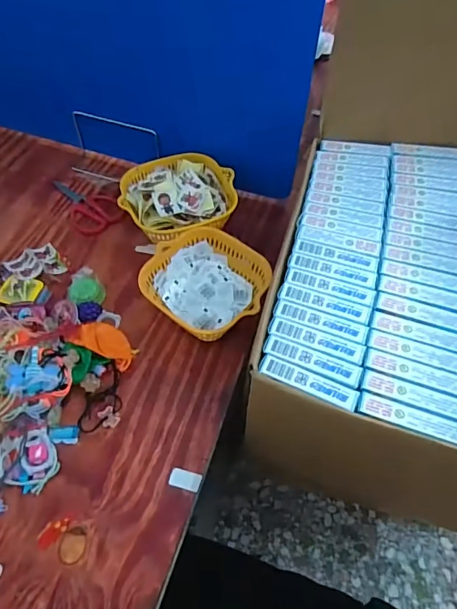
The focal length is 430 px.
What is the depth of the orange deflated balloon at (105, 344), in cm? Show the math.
Edges: (71, 328), (131, 363)
Physical span ≈ 8.2 cm
Span in the image = sqrt((131 - 71)^2 + (363 - 328)^2) = 69 px
Distance from the camera = focal length * physical span / span in the image = 430 * 8.2 / 69 = 51.1 cm
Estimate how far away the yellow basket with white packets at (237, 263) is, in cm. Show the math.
Edges: (158, 244), (257, 314)
Physical span ≈ 15.3 cm
Span in the image = sqrt((257 - 158)^2 + (314 - 244)^2) = 121 px
Distance from the camera = focal length * physical span / span in the image = 430 * 15.3 / 121 = 54.4 cm
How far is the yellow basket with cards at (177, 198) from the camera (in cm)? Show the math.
Edges: (118, 198), (238, 198)
Physical span ≈ 17.4 cm
Span in the image = 238 - 118 = 120 px
Distance from the camera = focal length * physical span / span in the image = 430 * 17.4 / 120 = 62.3 cm
